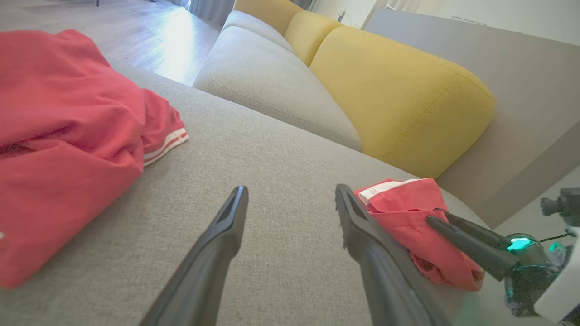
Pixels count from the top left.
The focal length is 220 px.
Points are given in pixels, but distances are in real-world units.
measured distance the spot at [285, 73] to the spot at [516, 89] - 79.6 centimetres
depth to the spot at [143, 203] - 17.8 centimetres
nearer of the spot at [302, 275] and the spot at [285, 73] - The spot at [302, 275]
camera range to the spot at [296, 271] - 19.8 centimetres
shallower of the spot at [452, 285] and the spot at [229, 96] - The spot at [452, 285]
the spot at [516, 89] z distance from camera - 69.7 centimetres
